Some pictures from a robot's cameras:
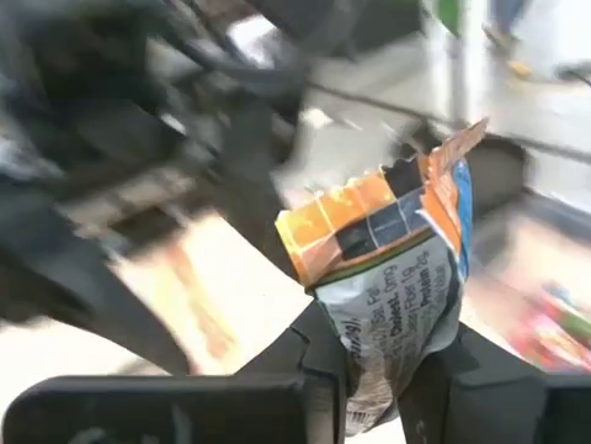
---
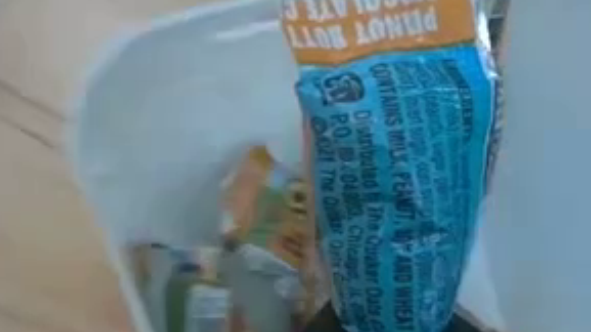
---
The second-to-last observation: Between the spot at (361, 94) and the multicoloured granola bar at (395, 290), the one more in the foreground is the multicoloured granola bar at (395, 290).
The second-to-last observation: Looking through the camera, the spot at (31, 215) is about 0.136 metres away.
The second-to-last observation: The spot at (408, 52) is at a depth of 4.082 metres.
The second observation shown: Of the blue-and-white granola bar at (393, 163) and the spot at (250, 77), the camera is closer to the blue-and-white granola bar at (393, 163).
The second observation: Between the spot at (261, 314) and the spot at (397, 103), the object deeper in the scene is the spot at (261, 314).
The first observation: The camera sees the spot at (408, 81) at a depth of 3.472 metres.
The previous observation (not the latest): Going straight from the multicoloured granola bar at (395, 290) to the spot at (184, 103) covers 0.150 metres.
